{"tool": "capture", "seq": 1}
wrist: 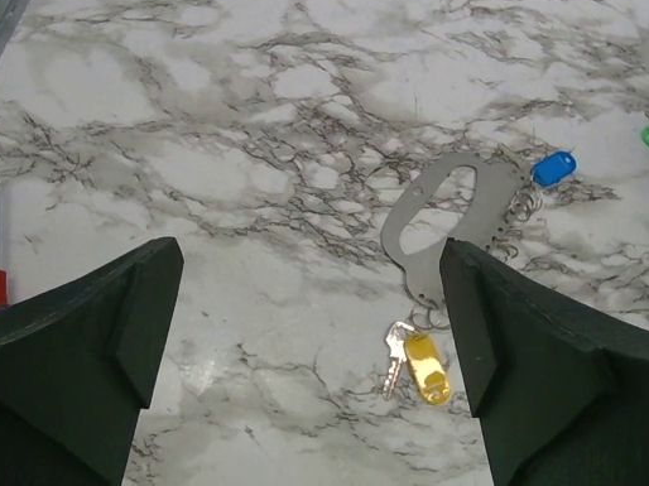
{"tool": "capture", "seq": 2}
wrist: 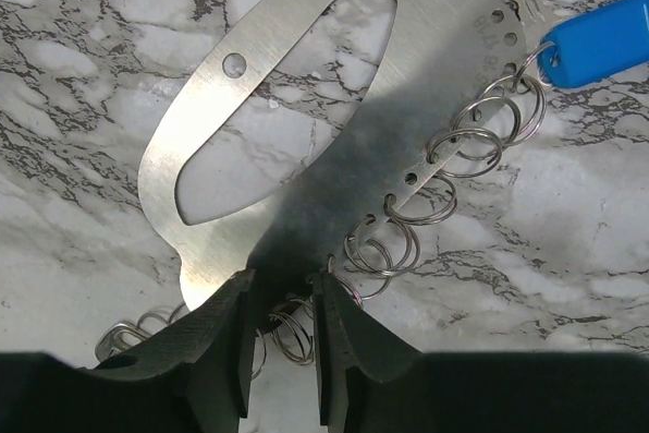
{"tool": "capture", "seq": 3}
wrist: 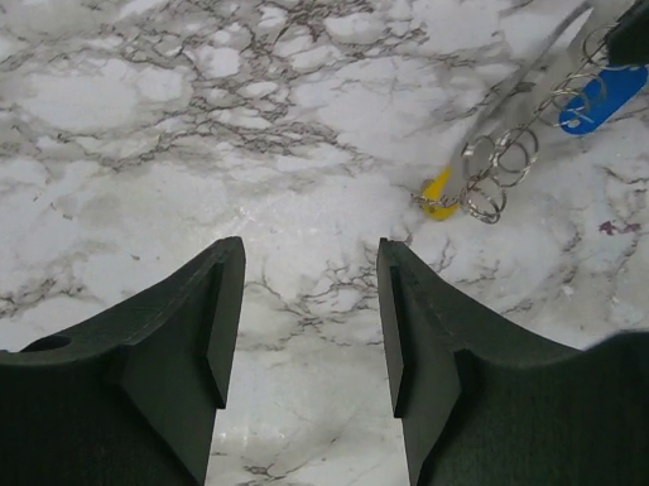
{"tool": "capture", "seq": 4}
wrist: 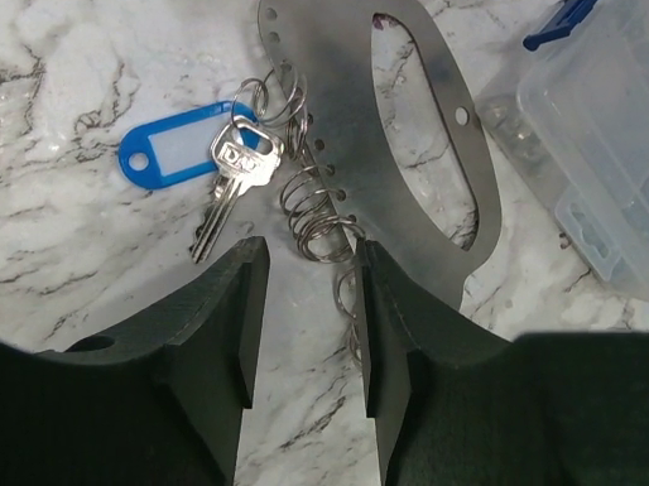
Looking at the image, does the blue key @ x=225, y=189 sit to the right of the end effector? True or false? false
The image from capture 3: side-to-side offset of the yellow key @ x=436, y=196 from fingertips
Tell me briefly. Looks like 7.2 cm to the right.
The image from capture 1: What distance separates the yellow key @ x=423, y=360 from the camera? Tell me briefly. Its depth is about 34.4 cm.
